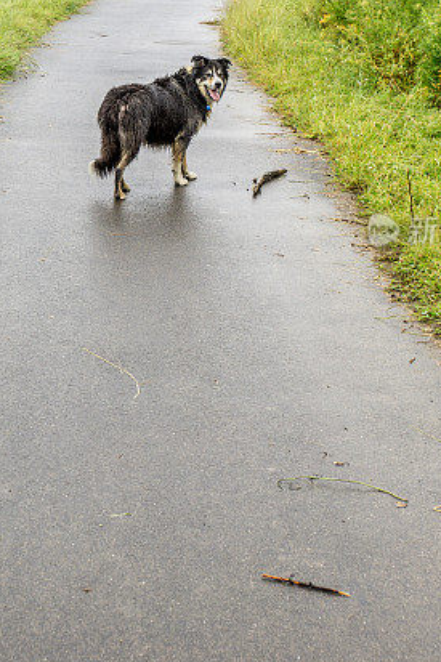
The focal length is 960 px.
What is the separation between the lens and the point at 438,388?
4.42 m

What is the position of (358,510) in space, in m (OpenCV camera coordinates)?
(0.48, 0.62, 3.46)

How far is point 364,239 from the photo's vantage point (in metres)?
6.40

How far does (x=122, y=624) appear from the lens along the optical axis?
2.86m

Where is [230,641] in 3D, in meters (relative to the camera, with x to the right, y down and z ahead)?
(0.03, 0.87, 2.82)

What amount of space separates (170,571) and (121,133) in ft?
13.4

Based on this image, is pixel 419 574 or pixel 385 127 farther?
pixel 385 127

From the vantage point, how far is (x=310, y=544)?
10.7ft

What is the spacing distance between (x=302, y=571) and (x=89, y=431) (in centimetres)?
115

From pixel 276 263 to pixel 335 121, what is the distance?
10.8 feet

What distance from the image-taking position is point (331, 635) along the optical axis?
286 cm

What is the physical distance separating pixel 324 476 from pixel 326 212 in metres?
3.59

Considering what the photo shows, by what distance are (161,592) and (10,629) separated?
0.46 metres

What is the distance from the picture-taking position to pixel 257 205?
706 cm

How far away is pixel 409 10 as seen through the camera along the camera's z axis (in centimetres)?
1005

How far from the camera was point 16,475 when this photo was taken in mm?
3588

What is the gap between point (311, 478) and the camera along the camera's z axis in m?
3.64

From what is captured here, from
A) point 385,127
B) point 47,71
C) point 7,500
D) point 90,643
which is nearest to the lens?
point 90,643

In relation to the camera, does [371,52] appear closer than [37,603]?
No

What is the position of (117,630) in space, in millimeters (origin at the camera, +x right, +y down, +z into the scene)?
(-295, 850, 2836)

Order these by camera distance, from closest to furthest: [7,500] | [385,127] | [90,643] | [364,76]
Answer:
[90,643], [7,500], [385,127], [364,76]

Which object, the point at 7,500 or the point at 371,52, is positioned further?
the point at 371,52

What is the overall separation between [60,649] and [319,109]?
293 inches
